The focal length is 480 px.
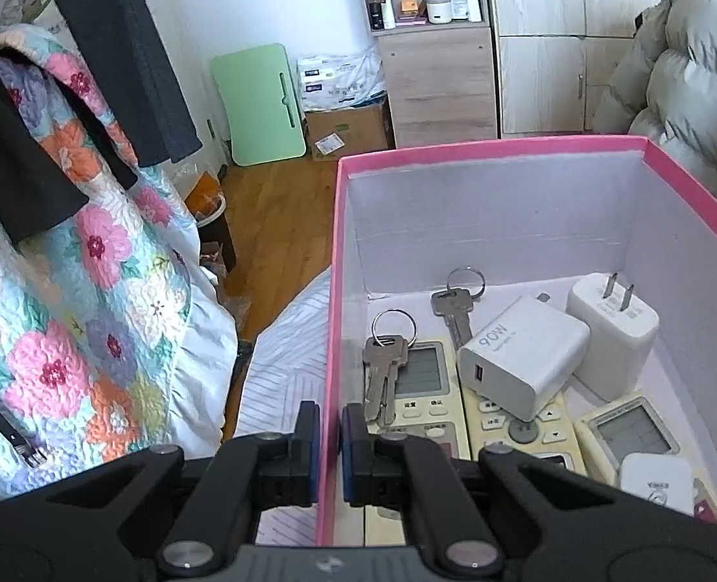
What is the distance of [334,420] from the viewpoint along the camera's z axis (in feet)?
0.491

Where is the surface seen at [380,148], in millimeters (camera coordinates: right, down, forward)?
(105, -658, 2168)

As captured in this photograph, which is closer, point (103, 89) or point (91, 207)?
point (103, 89)

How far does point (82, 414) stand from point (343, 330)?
0.668 metres

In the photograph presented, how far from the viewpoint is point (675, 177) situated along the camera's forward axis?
0.781ft

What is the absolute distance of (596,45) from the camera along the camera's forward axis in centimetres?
162.9

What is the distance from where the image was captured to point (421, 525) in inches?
2.73

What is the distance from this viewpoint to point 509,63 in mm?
1746

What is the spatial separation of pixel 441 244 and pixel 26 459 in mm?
683

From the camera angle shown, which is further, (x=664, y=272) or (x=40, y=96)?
(x=40, y=96)

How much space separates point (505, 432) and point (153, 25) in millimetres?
823

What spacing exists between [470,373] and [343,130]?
2.053 metres

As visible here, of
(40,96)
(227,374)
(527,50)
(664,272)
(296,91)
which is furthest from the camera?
(296,91)

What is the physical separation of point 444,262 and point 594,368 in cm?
12.6

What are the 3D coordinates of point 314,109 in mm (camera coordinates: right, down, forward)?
(-190, -826, 2085)

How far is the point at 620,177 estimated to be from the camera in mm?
280

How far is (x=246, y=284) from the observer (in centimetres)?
164.4

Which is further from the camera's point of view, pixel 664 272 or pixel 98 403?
pixel 98 403

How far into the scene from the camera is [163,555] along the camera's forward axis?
5.6cm

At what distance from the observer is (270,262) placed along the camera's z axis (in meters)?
1.715

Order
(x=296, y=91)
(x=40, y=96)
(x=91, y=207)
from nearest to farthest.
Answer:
(x=40, y=96), (x=91, y=207), (x=296, y=91)

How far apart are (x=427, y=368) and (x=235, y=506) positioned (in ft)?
0.692

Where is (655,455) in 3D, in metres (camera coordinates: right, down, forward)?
(0.146, 0.078, 0.194)
